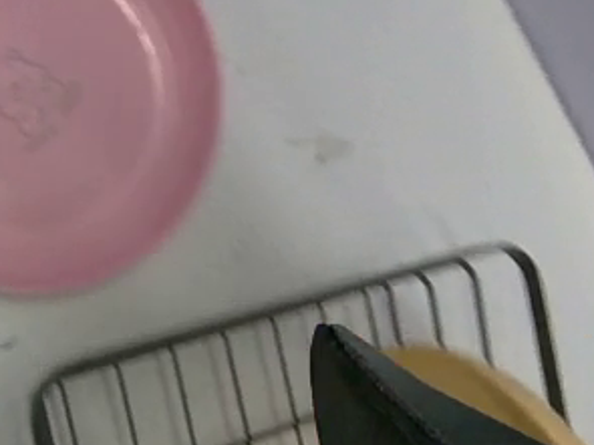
please estimate depth for the spot at (202, 113)
16.4 inches
depth of the spot at (347, 145)
18.9 inches
For this image, determine the depth of the spot at (508, 188).
21.4 inches
Estimate the distance between the camera and the spot at (439, 228).
20.2 inches
